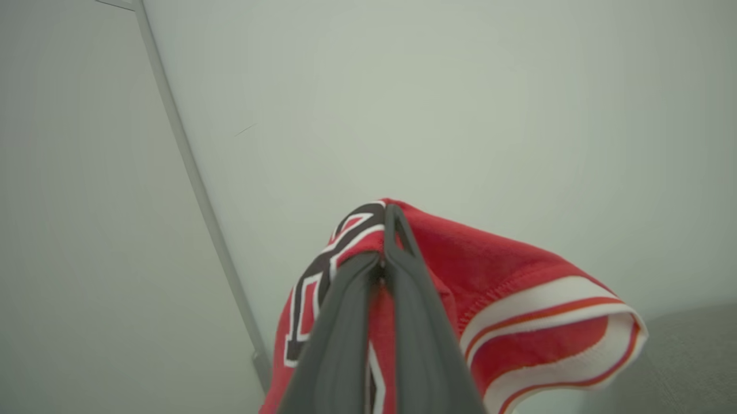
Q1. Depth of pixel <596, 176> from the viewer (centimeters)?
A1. around 42.5 cm

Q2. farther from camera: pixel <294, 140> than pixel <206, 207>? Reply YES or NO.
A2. NO

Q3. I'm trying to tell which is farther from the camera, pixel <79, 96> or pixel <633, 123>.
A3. pixel <79, 96>

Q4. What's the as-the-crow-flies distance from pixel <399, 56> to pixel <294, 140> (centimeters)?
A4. around 27.6 cm

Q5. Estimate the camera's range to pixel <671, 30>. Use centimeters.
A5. around 35.0 cm

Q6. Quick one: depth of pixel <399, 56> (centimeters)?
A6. around 49.6 cm

